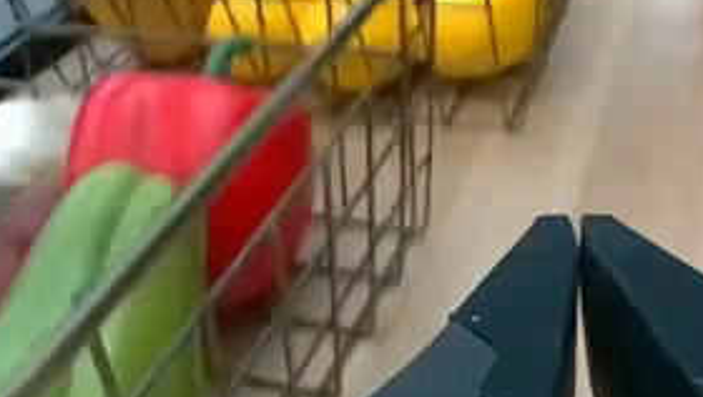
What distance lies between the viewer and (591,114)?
326mm

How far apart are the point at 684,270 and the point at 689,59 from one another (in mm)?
295

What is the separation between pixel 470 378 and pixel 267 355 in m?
0.20

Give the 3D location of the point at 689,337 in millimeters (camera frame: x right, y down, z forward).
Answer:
(29, 12, 68)

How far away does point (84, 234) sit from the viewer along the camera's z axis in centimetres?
21.3

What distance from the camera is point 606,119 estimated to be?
322mm

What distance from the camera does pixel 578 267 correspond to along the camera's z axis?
9.6 centimetres

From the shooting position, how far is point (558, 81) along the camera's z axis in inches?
13.76

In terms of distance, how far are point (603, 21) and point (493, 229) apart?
15.6cm

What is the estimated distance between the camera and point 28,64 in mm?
433

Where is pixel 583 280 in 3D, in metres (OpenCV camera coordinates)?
(0.028, 0.010, 0.097)

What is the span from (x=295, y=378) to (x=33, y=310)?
0.08 m

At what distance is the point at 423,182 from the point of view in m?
0.31

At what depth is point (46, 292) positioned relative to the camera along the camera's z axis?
0.20 metres

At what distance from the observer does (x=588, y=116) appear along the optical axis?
32.6 centimetres

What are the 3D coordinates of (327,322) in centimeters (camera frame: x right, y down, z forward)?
(-0.6, 3.8, 26.4)

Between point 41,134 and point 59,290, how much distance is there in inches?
5.09
